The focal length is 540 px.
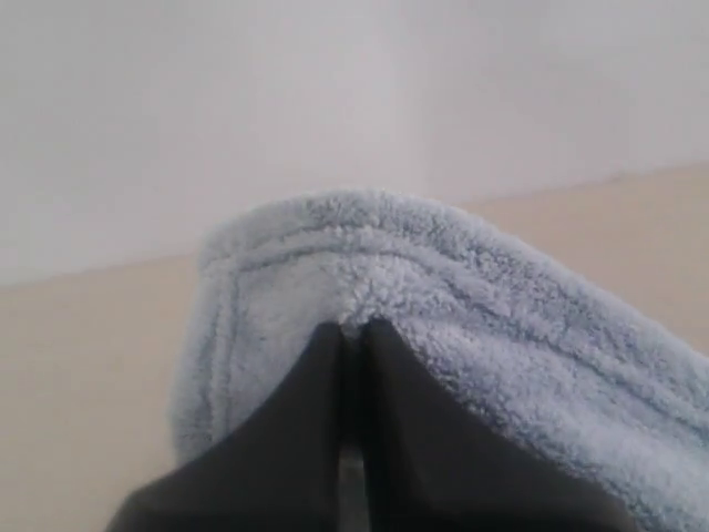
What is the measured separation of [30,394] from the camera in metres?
0.56

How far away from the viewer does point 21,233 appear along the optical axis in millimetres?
659

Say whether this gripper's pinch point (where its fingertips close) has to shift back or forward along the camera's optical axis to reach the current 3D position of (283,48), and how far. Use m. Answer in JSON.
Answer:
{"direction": "forward", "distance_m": 0.423}

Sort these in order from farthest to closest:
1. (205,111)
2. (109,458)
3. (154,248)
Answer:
(154,248) > (205,111) > (109,458)

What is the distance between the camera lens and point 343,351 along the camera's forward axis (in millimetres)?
115

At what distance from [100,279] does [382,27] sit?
47.3 cm

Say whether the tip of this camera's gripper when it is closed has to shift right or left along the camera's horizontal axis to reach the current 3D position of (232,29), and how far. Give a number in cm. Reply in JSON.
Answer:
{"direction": "left", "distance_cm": 11.7}

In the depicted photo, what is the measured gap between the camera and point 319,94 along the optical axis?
0.57 meters

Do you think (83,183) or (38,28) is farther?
(83,183)

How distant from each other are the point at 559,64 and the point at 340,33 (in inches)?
9.14

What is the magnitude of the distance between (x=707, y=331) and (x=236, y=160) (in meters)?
0.49

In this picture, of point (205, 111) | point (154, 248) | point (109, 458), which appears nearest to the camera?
point (109, 458)

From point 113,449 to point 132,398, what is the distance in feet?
0.18

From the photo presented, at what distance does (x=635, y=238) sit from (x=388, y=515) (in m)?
0.60

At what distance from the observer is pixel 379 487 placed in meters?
0.09

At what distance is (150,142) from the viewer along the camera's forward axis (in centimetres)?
59.8

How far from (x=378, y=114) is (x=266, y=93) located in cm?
12.1

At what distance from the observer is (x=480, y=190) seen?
668 mm

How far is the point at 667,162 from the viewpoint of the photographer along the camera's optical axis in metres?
0.67

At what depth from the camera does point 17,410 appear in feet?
1.79

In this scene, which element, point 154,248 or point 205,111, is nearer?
point 205,111

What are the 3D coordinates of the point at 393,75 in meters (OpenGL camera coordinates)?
(0.043, 0.172, -0.567)

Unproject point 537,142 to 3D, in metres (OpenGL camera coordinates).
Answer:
(0.214, 0.114, -0.631)

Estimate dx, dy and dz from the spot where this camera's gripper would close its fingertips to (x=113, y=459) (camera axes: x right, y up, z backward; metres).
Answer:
(-0.209, -0.157, -0.359)

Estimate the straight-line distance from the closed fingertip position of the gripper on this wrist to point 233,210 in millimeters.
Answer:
566

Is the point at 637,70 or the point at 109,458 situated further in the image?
the point at 637,70

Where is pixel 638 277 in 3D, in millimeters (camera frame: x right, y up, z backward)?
(286, -36, -549)
